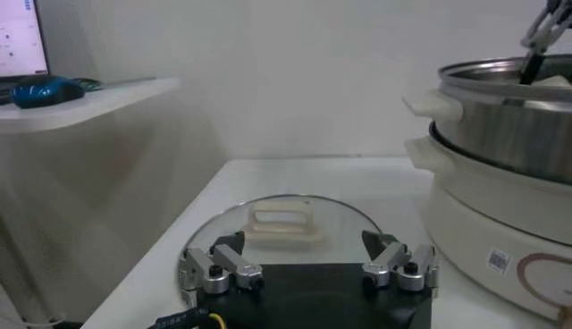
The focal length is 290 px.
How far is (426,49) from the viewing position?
0.586 metres

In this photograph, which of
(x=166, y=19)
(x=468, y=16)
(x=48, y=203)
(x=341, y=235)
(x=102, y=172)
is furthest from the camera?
(x=48, y=203)

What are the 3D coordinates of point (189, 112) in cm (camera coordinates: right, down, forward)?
(-24.3, -13.4, 71.4)

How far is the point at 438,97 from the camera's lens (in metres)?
0.315

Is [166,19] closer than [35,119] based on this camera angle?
No

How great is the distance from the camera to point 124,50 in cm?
67.9

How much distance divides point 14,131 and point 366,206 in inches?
18.60

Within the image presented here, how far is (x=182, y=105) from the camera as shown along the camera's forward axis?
27.95 inches

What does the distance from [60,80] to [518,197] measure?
545 mm

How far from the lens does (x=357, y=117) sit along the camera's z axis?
659 millimetres

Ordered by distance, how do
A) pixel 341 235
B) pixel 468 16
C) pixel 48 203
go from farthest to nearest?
pixel 48 203, pixel 468 16, pixel 341 235

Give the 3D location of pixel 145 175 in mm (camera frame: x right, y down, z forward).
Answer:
(-395, 23, 804)

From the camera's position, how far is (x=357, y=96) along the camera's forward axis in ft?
2.101

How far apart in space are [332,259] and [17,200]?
1.056 metres

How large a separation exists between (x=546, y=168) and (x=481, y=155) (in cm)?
5.2

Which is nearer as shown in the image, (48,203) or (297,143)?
(297,143)

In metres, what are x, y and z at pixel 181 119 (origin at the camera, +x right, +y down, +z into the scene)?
(-0.264, -0.118, 0.724)

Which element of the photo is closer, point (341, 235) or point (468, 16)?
point (341, 235)

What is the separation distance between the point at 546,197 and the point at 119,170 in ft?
2.919

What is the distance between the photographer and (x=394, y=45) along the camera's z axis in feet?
1.937

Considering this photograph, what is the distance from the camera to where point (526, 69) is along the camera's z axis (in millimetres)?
353

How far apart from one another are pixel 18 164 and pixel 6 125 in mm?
737

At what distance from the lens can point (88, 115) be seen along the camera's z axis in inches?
14.17
